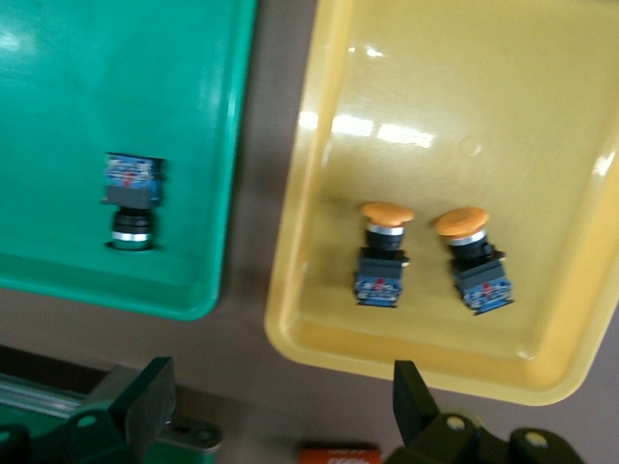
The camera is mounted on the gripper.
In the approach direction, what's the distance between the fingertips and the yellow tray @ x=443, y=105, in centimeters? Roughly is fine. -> 14 centimeters
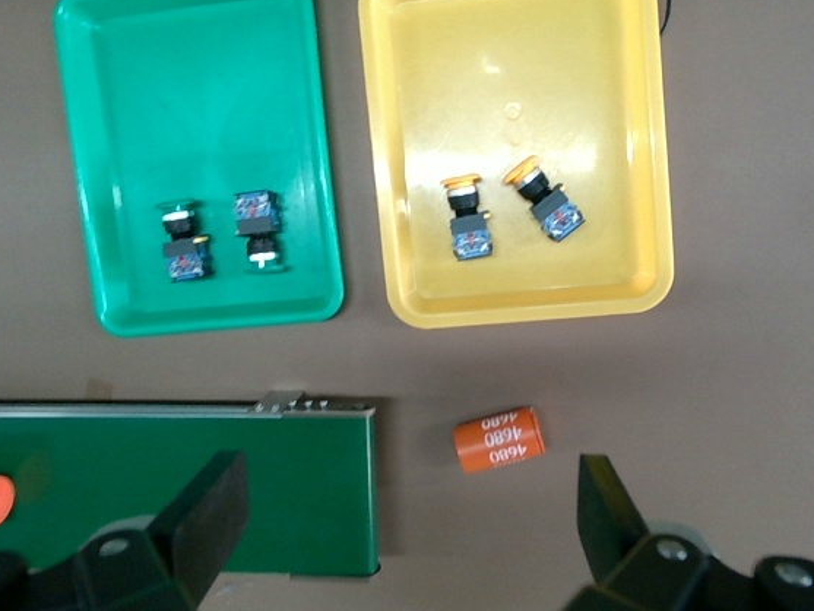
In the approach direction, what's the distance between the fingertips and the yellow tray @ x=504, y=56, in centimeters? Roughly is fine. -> 39 centimeters
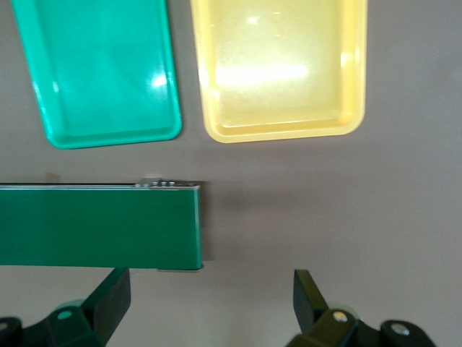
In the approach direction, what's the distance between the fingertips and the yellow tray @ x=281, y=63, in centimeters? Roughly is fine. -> 33 centimeters
